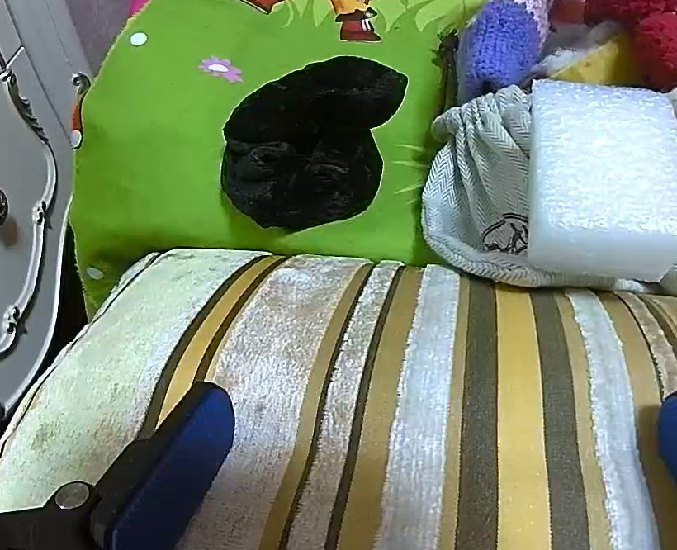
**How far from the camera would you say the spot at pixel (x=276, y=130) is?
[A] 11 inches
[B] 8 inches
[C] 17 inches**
B

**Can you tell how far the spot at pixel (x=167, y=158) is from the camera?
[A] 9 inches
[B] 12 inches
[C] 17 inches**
A

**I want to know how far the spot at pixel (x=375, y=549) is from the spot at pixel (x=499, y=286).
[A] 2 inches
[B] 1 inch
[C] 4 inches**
C

